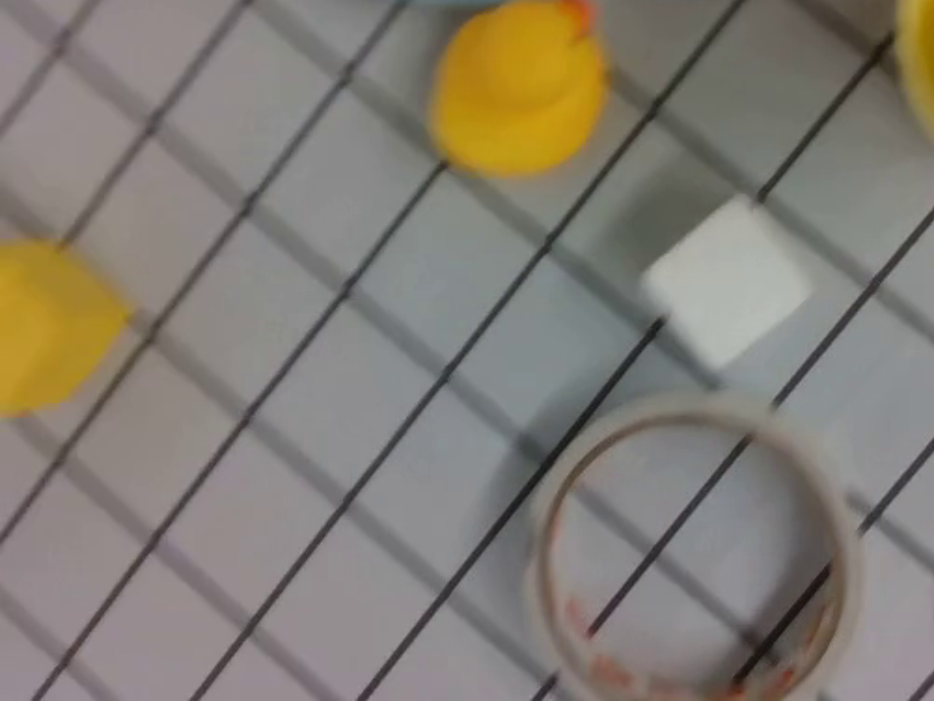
[request] Which vertical line of a 3x3 composition grid lies closer to the small yellow cube at pixel x=49, y=329: right or left?
[reply] Left
[request] If the picture were flipped upside down, would the small yellow cube at pixel x=49, y=329 be below the yellow duck?
[reply] No
[request] To separate the small yellow cube at pixel x=49, y=329 from the yellow duck by inserting the gripper between them, on which side of the small yellow cube at pixel x=49, y=329 does it enter in the image, left or right?
[reply] Right
[request] If this photo were flipped upside down, would the yellow duck appear below the small yellow cube at pixel x=49, y=329?
[reply] Yes
